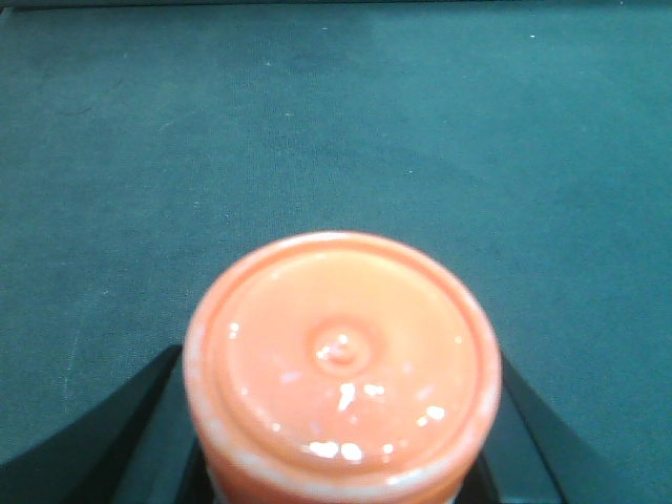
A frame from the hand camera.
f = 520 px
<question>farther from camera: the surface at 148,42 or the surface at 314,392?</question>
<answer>surface at 148,42</answer>
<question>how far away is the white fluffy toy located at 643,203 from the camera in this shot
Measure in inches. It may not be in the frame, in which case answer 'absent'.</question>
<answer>absent</answer>
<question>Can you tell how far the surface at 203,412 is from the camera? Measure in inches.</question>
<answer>2.9</answer>
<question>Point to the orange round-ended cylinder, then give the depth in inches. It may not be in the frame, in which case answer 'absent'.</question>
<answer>341,358, 3.2 inches</answer>
